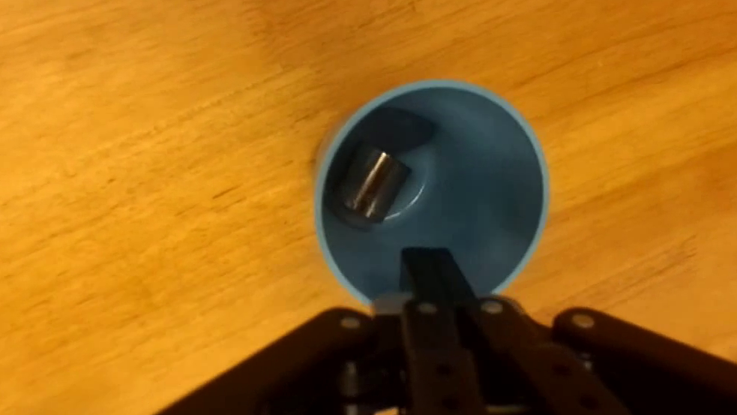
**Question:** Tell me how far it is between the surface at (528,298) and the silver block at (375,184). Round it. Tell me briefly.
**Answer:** Approximately 11 centimetres.

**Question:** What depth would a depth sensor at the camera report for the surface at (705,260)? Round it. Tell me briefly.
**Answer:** Somewhere near 31 centimetres.

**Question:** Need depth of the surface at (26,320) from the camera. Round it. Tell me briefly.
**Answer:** The camera is 24 centimetres from the surface at (26,320).

